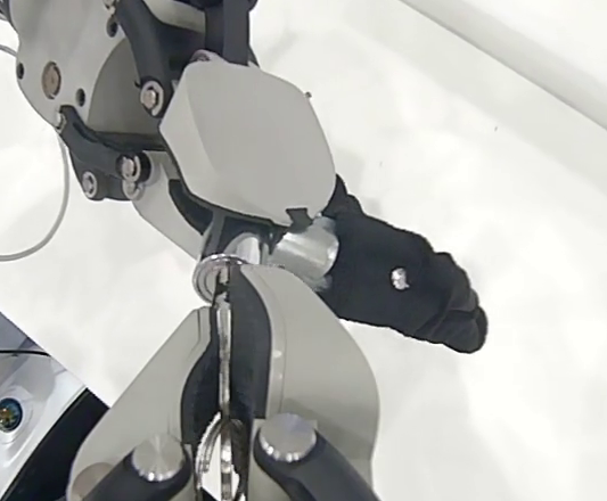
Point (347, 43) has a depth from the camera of 42.4 centimetres.
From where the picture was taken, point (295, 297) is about 11.5 centimetres away.
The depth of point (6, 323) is 64.6 centimetres.
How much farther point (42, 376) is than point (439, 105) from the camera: 28.1 centimetres.
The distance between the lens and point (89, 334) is 43.8 centimetres.
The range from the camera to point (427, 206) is 39.9 centimetres.
